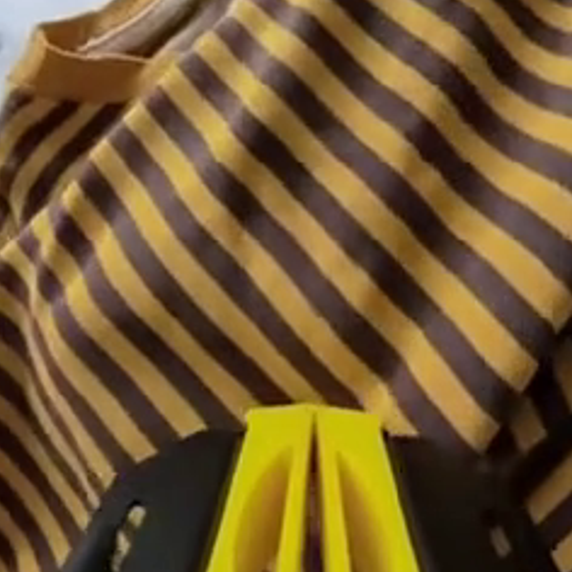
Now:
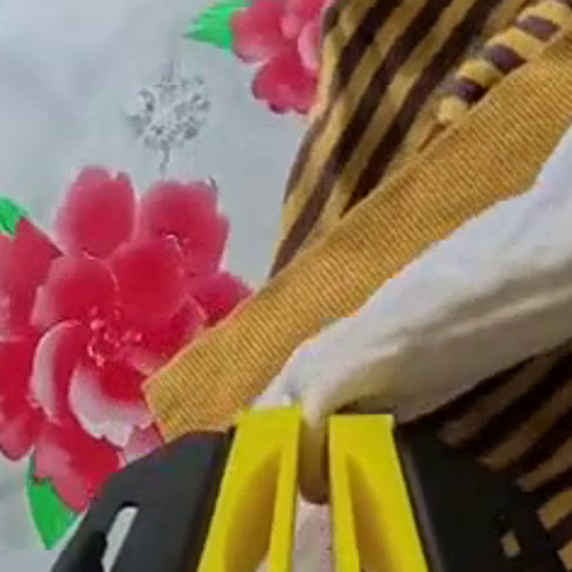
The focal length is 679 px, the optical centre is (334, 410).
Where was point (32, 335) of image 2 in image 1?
out of view
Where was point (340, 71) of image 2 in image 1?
out of view
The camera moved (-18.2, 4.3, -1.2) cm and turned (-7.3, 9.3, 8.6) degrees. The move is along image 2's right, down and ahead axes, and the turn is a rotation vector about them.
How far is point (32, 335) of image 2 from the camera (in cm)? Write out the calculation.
In image 1: out of view, so can't triangulate
Depth by eye: about 26.8 cm
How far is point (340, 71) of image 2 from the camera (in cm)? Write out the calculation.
In image 1: out of view, so can't triangulate
Depth by eye: about 21.1 cm
